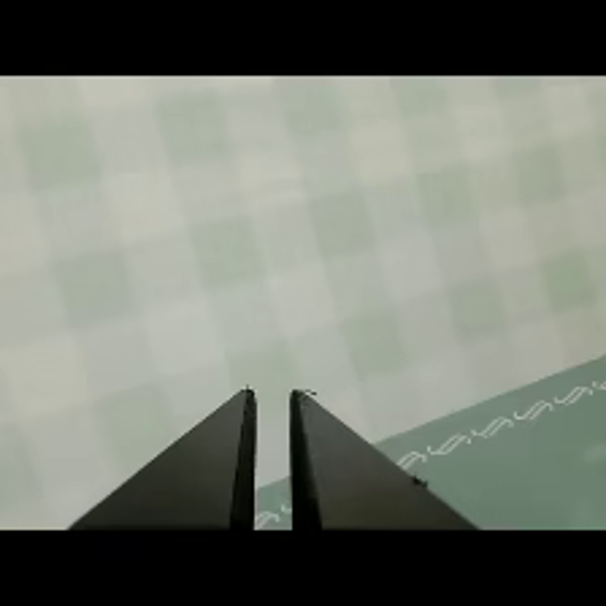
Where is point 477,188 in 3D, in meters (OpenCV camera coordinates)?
(0.134, -0.086, 0.446)

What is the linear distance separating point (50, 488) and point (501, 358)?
0.297m

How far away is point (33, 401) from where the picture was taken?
35.2 cm

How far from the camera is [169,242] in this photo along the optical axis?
38.0 cm

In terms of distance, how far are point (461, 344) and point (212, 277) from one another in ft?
0.569

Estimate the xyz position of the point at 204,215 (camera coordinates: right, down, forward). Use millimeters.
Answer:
(-46, -59, 387)

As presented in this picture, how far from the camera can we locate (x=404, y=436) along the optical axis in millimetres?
418

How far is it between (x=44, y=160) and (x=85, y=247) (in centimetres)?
5.3

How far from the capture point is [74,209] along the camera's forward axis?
0.365m

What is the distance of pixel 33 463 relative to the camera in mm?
350

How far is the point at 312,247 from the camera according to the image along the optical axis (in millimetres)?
407

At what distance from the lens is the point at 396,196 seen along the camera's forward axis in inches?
16.80

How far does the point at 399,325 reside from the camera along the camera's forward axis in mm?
422

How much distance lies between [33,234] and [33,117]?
0.065m

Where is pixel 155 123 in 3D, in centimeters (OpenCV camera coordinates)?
(-7.4, -11.2, 38.1)

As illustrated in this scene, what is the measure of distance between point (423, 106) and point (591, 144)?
139 millimetres

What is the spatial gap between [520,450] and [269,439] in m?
0.180

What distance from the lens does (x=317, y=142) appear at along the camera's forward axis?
412mm
